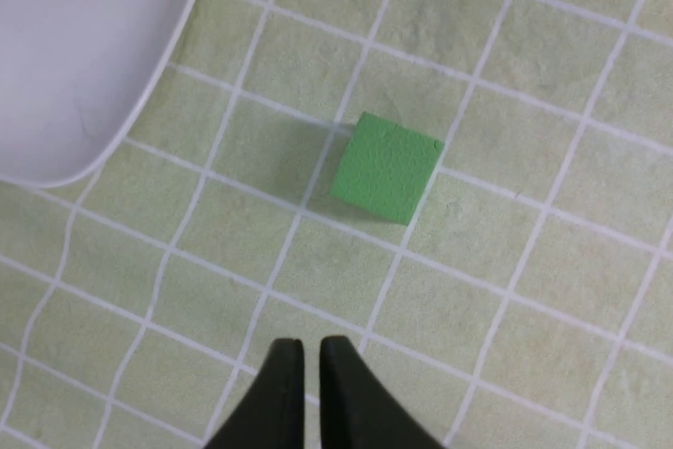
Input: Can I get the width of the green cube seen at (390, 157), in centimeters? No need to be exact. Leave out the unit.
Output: 3
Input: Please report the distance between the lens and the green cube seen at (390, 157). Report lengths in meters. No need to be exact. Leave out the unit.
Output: 0.22
